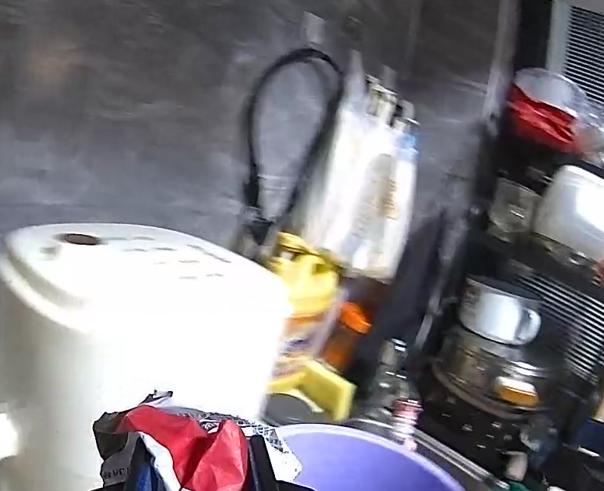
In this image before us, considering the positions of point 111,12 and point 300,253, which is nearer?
point 111,12

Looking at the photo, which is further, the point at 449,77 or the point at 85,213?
the point at 449,77

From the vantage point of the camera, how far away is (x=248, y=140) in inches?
22.99

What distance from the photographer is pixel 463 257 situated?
31.40 inches

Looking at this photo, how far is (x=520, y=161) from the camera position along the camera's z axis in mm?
760

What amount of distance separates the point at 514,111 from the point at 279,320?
0.55 metres

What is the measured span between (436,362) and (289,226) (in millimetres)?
344

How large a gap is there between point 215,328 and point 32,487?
0.601 feet

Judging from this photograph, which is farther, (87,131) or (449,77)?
(449,77)

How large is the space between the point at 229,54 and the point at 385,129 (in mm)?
269

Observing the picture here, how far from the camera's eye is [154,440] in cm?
10.2

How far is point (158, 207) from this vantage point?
0.50m

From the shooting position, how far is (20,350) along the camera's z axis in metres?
0.25

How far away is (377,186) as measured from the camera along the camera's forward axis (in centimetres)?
69.4

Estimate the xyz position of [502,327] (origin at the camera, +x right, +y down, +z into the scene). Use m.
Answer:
(0.338, 0.119, 0.724)

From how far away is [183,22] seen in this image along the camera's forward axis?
45.3cm

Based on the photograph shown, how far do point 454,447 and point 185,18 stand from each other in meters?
0.70

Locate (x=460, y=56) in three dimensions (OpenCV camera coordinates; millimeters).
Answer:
(307, -357, 793)

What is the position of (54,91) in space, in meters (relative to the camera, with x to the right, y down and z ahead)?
(-0.211, -0.148, 0.365)

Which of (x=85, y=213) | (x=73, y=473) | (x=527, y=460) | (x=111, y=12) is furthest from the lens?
(x=527, y=460)

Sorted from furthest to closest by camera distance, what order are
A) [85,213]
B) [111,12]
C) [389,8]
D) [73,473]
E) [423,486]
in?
[389,8] → [85,213] → [111,12] → [423,486] → [73,473]

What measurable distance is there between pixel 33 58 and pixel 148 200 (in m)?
0.20

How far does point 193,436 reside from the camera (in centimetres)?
10.6
